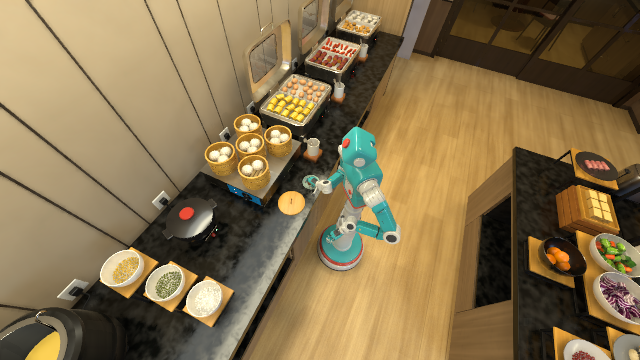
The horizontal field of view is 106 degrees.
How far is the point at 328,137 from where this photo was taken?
1.830 metres

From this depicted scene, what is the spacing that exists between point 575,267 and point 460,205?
1247mm

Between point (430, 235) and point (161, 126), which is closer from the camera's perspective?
point (161, 126)

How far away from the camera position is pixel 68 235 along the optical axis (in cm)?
100.1

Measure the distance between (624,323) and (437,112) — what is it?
2.691 metres

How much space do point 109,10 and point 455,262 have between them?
2670mm

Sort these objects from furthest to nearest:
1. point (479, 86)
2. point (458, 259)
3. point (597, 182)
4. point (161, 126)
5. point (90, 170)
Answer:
point (479, 86), point (458, 259), point (597, 182), point (161, 126), point (90, 170)

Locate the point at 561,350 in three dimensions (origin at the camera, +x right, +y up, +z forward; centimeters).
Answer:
(104.3, -73.6, 105.6)

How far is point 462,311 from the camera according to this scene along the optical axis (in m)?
1.755

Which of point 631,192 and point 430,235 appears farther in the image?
point 430,235

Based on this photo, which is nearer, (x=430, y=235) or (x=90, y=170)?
(x=90, y=170)

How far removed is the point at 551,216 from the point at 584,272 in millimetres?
437

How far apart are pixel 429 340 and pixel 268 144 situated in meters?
1.827

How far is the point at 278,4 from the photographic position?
1698 mm

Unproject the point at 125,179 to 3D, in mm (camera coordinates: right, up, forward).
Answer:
(-906, 2, 1138)

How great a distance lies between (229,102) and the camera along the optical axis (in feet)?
5.281

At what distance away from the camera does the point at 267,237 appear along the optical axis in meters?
1.368

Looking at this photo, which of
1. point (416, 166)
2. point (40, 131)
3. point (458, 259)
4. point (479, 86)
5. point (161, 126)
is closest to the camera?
point (40, 131)

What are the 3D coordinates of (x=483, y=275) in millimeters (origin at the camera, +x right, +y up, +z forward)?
(1171, -684, 1752)

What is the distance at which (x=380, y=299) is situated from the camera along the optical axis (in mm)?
1953

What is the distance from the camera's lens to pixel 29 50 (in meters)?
0.712

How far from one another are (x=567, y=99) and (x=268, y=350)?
506.2 centimetres

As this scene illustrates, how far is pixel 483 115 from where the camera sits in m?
3.317
